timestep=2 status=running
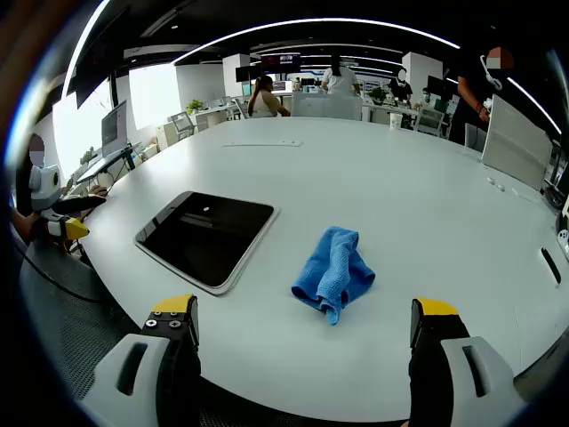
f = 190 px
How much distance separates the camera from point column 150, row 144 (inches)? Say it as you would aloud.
One hundred thirty-five inches.

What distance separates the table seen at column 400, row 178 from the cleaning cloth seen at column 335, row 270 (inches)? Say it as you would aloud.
Thirteen inches.

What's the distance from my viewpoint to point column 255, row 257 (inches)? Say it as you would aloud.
Nine inches.

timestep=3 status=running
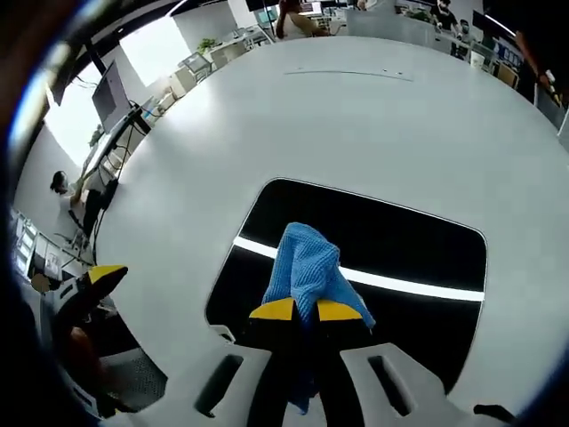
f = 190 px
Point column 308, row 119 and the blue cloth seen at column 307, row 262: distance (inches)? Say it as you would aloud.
Eight inches.

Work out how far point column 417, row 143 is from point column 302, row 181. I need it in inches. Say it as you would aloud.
Six inches.

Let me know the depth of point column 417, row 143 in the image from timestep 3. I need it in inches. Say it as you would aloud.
Seven inches.

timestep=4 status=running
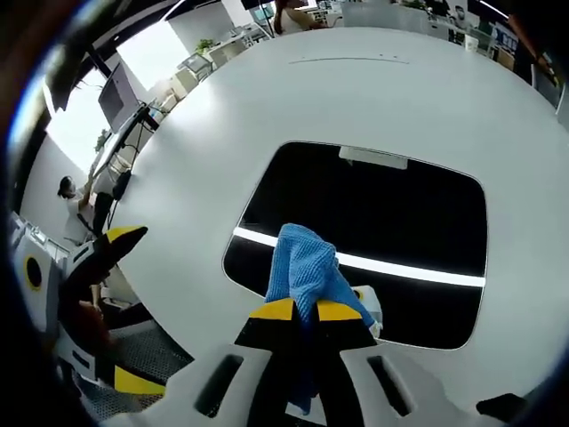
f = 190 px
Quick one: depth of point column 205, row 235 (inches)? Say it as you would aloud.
Eight inches.

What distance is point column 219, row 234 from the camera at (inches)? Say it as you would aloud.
Seven inches.

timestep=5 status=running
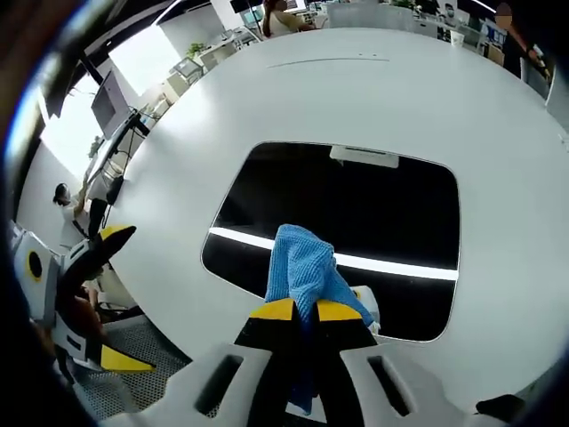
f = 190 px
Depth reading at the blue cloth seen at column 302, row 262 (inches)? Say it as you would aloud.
Four inches.

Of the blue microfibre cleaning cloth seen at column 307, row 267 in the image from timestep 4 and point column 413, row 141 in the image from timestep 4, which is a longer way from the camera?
Point column 413, row 141 in the image from timestep 4.

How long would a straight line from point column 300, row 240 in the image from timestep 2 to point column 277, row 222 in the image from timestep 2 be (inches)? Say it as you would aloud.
Two inches.

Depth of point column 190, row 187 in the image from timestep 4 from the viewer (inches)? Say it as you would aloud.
Nine inches.

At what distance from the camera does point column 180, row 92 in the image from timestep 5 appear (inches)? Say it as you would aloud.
One hundred ten inches.

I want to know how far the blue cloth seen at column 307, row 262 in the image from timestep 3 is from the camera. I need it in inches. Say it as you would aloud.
Four inches.

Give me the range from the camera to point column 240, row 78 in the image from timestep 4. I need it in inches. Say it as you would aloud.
Sixteen inches.

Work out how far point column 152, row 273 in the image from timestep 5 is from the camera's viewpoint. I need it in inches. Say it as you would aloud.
Eight inches.

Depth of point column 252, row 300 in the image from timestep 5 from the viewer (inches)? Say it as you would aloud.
Six inches.

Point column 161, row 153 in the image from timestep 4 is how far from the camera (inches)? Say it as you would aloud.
Fourteen inches.

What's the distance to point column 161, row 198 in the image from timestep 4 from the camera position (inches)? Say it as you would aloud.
Ten inches.

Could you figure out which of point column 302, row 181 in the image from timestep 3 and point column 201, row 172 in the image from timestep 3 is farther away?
Point column 201, row 172 in the image from timestep 3.

